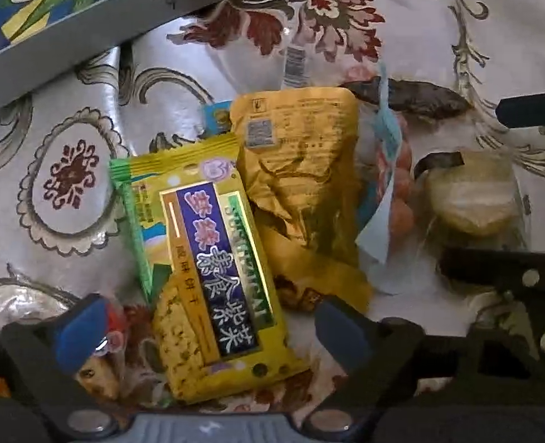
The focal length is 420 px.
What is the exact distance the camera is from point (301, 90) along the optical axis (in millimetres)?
186

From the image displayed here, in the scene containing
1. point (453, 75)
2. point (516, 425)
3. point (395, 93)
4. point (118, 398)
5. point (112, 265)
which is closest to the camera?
point (516, 425)

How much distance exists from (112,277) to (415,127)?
178 mm

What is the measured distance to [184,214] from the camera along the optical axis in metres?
0.17

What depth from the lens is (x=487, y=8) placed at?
0.26 m

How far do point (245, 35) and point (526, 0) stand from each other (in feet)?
0.71

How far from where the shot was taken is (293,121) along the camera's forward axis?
7.29 inches

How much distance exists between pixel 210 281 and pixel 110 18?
0.15 meters

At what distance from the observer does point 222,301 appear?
160 mm

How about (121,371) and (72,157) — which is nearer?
(121,371)

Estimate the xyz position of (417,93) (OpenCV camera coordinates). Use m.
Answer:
(0.086, -0.073, 0.223)

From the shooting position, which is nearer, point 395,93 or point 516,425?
point 516,425

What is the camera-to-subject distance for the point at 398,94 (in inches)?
8.62

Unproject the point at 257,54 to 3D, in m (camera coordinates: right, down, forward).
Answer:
(-0.007, -0.095, 0.223)

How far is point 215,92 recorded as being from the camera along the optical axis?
20.8cm

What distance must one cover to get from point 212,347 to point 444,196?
121mm

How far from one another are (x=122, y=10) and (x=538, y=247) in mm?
251

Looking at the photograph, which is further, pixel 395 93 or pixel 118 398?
pixel 395 93

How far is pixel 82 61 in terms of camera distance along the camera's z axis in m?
0.21

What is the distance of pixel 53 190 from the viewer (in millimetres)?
176

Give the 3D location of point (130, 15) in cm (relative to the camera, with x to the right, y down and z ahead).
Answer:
(-7.7, -11.6, 20.1)

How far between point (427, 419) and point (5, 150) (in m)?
0.24

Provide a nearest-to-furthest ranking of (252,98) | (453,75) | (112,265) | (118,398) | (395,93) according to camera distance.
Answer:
(118,398)
(112,265)
(252,98)
(395,93)
(453,75)
